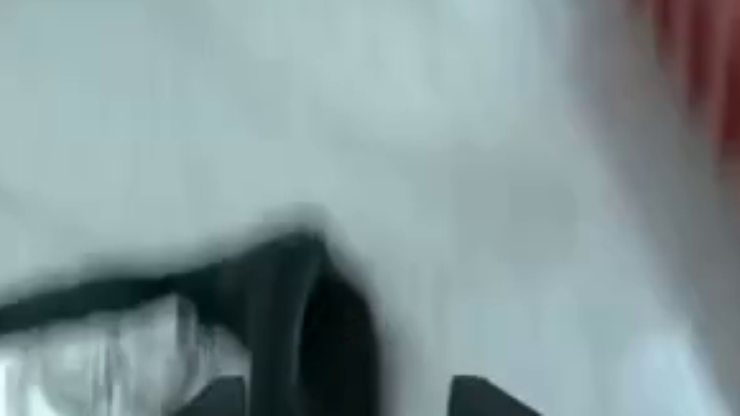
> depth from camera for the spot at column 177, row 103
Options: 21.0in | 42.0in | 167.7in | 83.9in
21.0in
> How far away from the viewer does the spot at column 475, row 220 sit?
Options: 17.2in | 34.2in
17.2in
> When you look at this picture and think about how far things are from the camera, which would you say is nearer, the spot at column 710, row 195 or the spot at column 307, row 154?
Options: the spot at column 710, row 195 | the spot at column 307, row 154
the spot at column 710, row 195
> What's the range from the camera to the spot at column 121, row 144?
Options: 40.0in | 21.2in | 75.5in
21.2in
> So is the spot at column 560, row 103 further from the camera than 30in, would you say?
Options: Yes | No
No
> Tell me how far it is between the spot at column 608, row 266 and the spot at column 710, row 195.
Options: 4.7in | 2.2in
2.2in
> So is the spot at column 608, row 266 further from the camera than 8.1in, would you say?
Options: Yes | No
Yes
